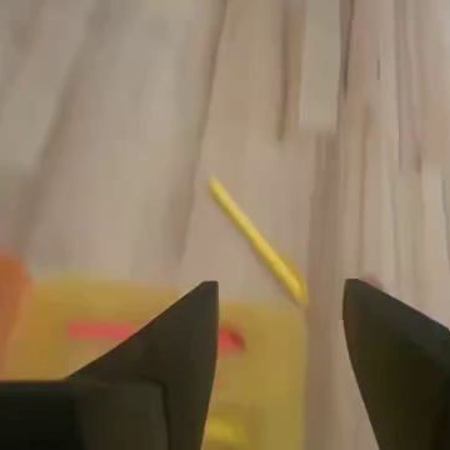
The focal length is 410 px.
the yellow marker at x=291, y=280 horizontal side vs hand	right
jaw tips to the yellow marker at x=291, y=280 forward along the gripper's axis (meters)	0.215
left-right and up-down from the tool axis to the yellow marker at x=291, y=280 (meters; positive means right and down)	(0.029, 0.109)
